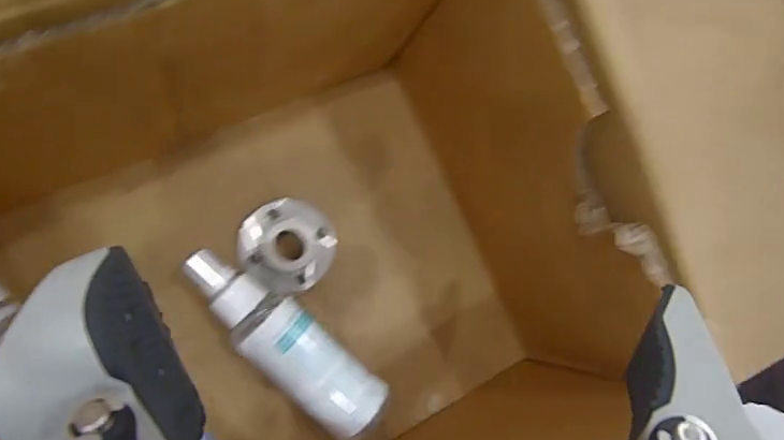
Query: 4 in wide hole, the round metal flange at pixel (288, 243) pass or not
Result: Yep
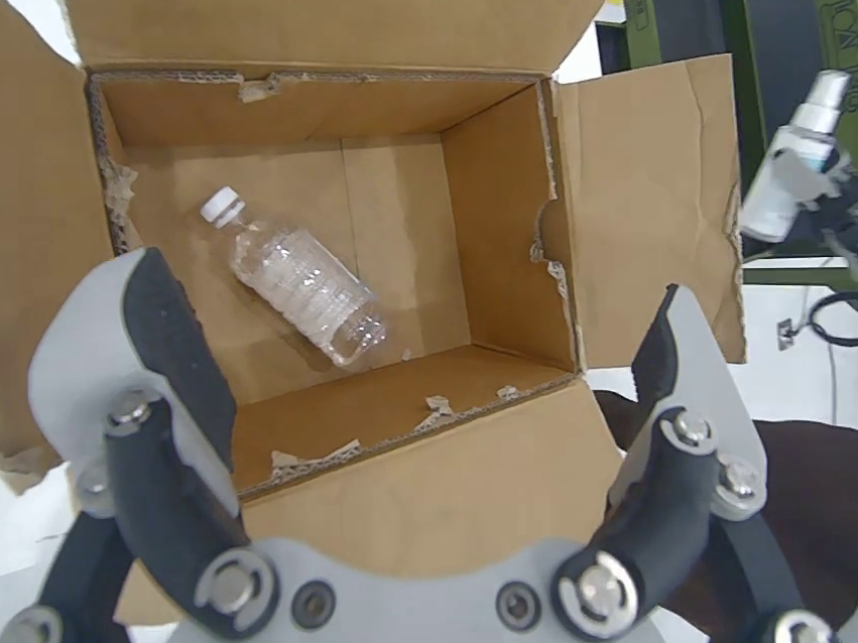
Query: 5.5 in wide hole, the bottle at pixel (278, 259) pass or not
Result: Yep
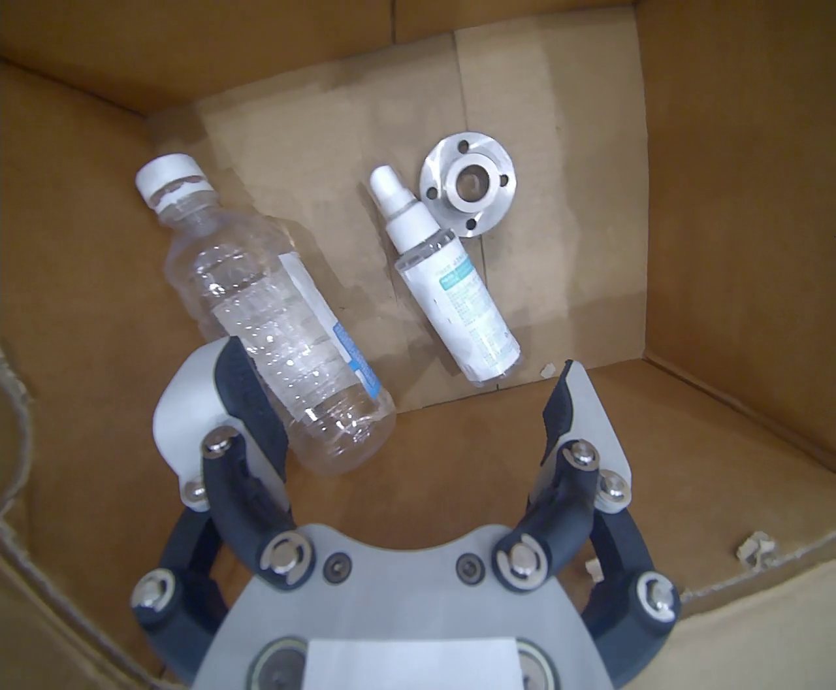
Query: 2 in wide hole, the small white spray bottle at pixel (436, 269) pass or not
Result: Yep
